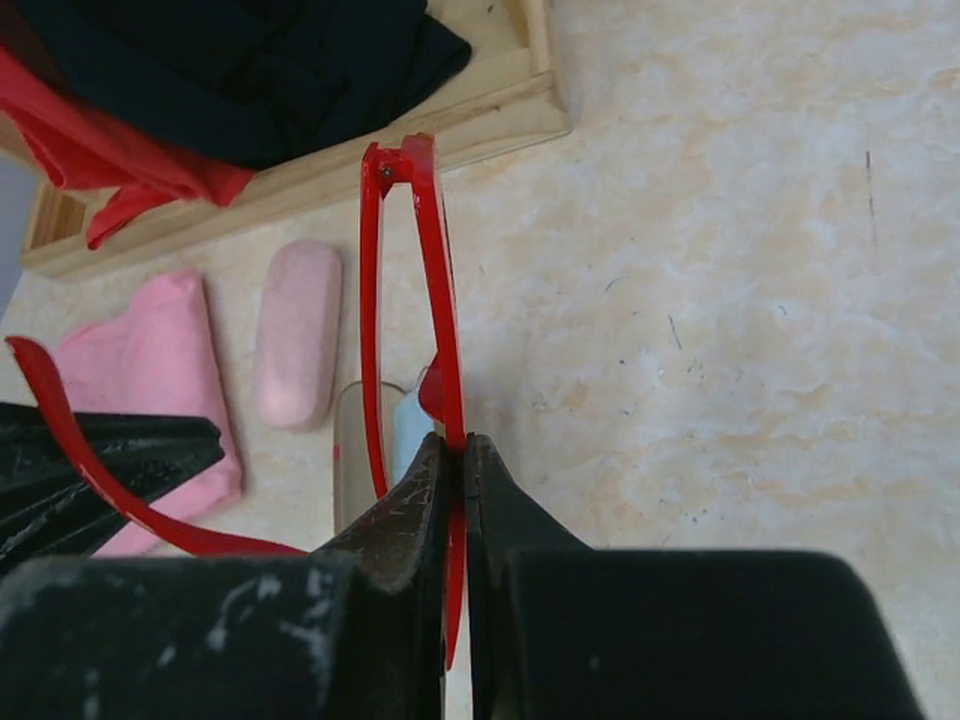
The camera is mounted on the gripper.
length the pink case please
A) 3.5 inches
B) 6.1 inches
B
Looking at the picture, what's the actual width of the pink case?
A) 0.7 inches
B) 2.4 inches
C) 1.4 inches
D) 0.4 inches
B
Depth estimate for the pink case, please.
A) 9.8 inches
B) 17.6 inches
B
